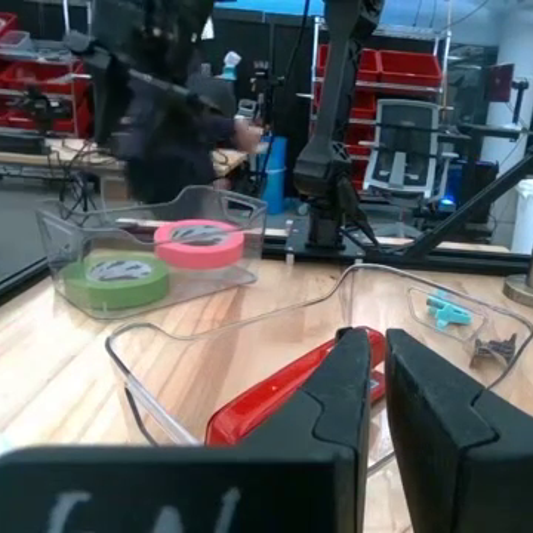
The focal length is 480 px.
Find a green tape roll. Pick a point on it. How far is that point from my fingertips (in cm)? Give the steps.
Where the fingertips would meet: at (380, 354), depth ≈ 11.0 cm
Green tape roll: at (116, 282), depth ≈ 54.7 cm
Forward = object depth − fingertip depth = 54.7 − 11.0 = 43.7 cm
Right of the fingertips ≈ -26.2 cm
Down from the fingertips ≈ -0.6 cm
Distance = √(forward² + right² + down²) = √(43.7² + (-26.2)² + (-0.6)²) = 51.0 cm
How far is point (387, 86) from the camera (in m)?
3.520
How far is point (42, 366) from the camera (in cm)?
43.3
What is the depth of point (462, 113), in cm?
416.9
